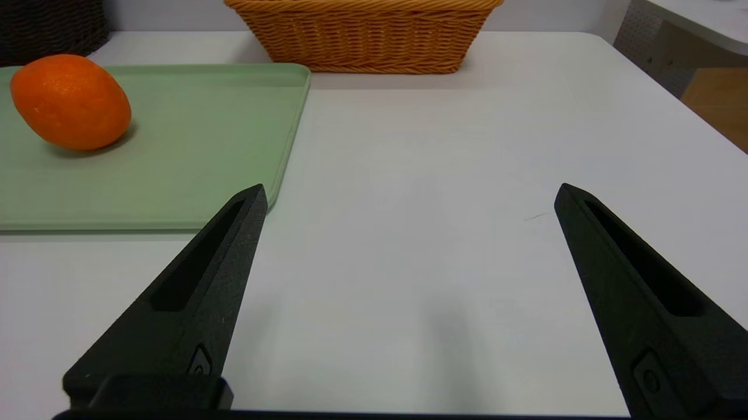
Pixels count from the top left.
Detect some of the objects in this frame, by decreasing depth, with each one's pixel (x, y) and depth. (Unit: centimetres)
1. brown wicker basket: [371, 36]; 40.9 cm
2. green tray: [198, 136]; 34.7 cm
3. orange fruit: [70, 101]; 28.8 cm

